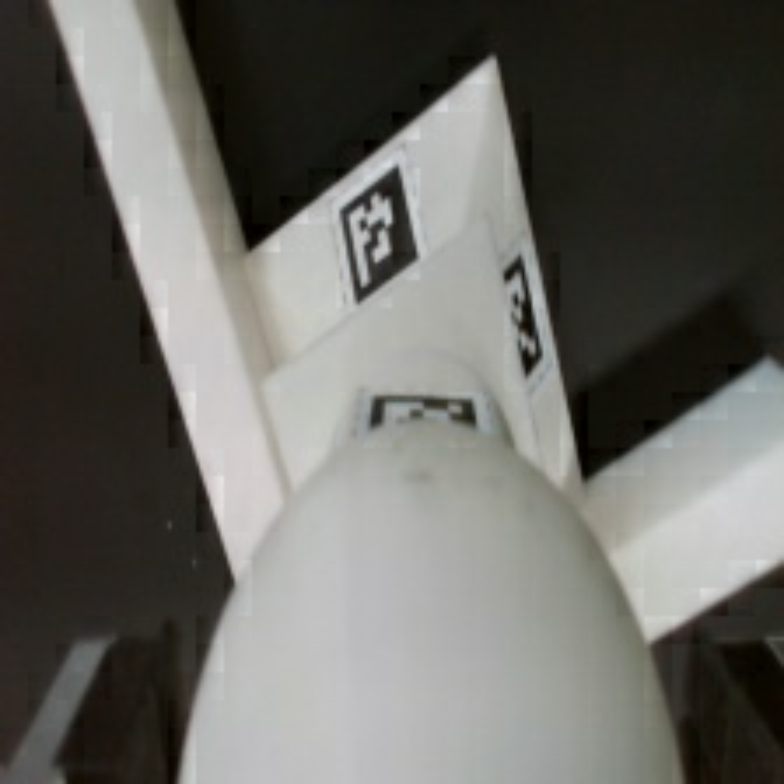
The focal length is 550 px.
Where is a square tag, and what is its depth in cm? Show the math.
Position in the image: (379, 236)
Edges: (339, 234), (418, 221)
Apparent span = √((418 − 339)² + (234 − 221)²) = 80 px
Real span ≈ 2.5 cm
Distance from the camera = focal length × real span / apparent span = 550 × 2.5 / 80 = 17.2 cm
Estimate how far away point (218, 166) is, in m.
0.18
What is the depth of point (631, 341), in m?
0.19
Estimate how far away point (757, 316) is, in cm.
18.4
